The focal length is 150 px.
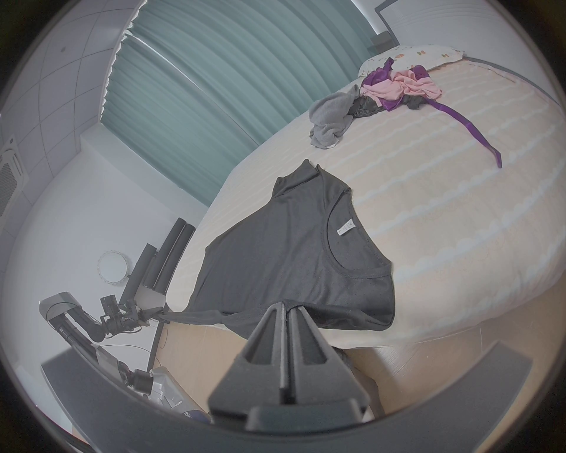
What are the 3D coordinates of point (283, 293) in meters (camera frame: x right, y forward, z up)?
(0.003, 0.253, -0.117)

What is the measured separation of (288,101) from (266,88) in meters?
0.272

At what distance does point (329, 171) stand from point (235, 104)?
5.548 ft

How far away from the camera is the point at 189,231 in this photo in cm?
228.3

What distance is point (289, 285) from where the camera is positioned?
0.257 m

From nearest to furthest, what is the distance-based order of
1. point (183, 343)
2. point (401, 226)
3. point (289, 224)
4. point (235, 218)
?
point (401, 226) → point (289, 224) → point (235, 218) → point (183, 343)

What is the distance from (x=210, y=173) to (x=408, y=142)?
94.93 inches

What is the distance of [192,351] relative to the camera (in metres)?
1.072

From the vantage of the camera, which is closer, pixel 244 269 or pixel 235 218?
pixel 244 269

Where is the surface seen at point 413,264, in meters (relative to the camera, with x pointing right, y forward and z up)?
(0.162, 0.150, -0.048)

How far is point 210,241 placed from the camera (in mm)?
693

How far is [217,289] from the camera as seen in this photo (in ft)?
1.342

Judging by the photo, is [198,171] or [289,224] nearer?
[289,224]

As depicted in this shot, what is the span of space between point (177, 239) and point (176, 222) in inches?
11.40

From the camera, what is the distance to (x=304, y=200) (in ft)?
1.199

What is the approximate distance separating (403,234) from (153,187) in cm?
293.8

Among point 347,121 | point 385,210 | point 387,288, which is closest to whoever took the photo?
point 387,288

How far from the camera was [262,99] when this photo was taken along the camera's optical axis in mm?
1316

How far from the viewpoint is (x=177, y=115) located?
1.429 metres

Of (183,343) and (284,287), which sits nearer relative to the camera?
(284,287)

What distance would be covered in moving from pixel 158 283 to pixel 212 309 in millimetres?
2137

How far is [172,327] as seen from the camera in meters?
1.544

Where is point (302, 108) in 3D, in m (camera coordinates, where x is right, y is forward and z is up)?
(0.216, 1.346, 1.222)
